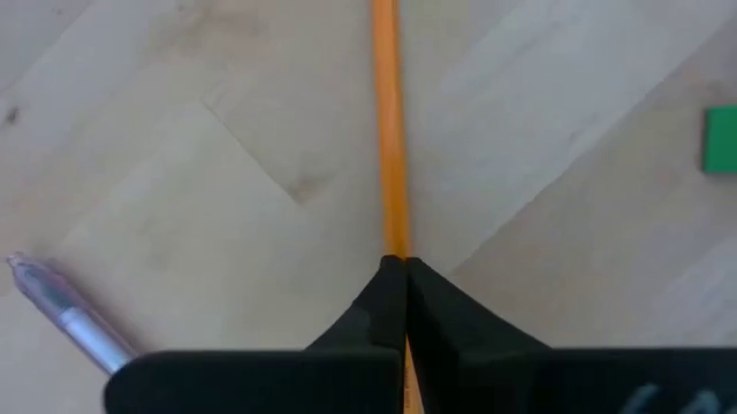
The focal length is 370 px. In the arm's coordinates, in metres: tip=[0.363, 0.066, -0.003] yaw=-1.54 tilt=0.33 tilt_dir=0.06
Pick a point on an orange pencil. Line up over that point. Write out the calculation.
Orange pencil: pixel (390, 138)
Spot straight below the gripper: (405, 273)
Offset right in the picture ≈ -0.005 m
Offset up in the picture ≈ 0.040 m
Picture right, in the arm's axes = (cos(yaw), sin(yaw)) = (cos(-1.54), sin(-1.54)) = (0.031, -1.000)
Picture up, in the arm's axes = (-sin(yaw), cos(yaw)) = (1.000, 0.031)
Move = offset right × picture right + offset up × picture up = -0.005 × (0.031, -1.000) + 0.040 × (1.000, 0.031) = (0.040, 0.006) m
Target = tip + move = (0.363, 0.066) + (0.040, 0.006) = (0.403, 0.072) m
Distance to move = √(0.040² + 0.006²) = 0.040 m
Lined up to begin with (within 0.02 m)? 0.040 ≥ 0.02, so no
